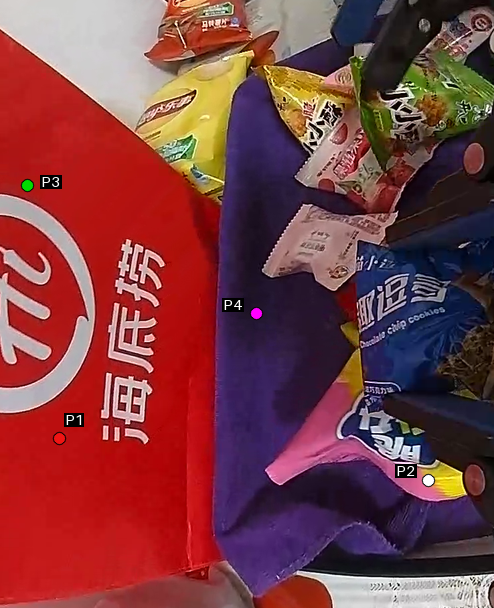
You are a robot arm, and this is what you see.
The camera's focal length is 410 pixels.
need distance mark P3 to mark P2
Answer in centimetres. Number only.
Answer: 19.2
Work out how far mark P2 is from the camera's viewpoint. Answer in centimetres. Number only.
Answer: 12.3
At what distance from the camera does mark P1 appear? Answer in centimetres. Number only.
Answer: 14.3
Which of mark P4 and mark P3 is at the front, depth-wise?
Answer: mark P3
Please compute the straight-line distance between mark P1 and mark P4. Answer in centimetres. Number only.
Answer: 13.4
